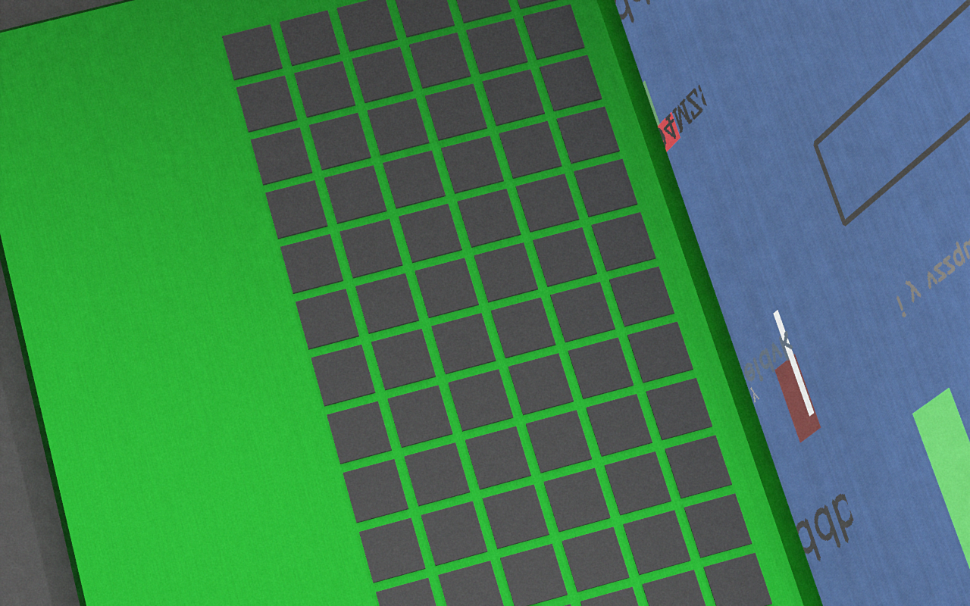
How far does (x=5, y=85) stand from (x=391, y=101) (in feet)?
0.403

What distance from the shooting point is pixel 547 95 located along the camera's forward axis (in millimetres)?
769

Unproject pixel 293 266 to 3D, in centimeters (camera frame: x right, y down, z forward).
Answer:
(-5.9, -1.1, 74.5)

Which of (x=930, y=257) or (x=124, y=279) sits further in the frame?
(x=124, y=279)

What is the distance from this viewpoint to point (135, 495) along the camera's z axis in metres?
0.719

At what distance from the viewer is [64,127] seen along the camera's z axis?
2.502ft

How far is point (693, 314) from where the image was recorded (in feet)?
2.434

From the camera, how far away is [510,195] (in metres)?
0.756

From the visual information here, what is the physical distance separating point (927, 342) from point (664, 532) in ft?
0.356

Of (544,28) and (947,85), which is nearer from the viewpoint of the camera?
(947,85)

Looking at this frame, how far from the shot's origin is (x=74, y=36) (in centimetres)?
77.4

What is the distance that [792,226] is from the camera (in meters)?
0.699

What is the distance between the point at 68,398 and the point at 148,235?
2.27 inches

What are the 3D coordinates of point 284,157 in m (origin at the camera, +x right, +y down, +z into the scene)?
(-0.063, -0.046, 0.758)

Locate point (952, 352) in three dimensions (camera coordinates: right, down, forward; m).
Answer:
(0.125, 0.013, 0.643)

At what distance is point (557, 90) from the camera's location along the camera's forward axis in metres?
0.768

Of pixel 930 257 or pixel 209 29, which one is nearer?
pixel 930 257

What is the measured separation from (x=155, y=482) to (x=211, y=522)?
21 millimetres

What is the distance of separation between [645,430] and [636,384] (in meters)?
0.015

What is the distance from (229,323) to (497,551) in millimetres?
109

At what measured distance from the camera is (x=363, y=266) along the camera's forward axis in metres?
0.745
